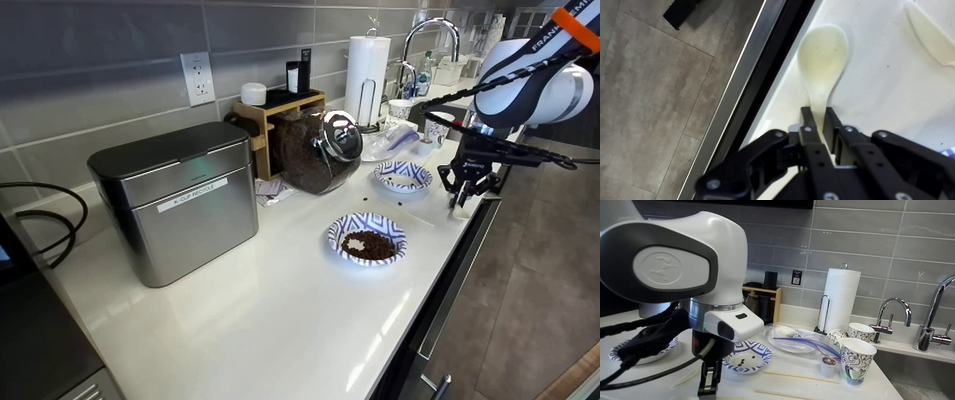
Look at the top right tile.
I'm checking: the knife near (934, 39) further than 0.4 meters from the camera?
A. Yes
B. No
B.
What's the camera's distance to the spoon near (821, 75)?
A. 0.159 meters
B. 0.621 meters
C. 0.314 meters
A.
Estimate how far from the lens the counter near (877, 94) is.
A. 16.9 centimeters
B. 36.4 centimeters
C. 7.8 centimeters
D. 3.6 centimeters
A.
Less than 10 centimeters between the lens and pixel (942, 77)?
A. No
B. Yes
A.
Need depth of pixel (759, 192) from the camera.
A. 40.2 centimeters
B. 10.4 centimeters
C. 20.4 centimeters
B.
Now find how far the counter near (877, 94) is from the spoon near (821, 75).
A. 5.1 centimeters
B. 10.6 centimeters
A.
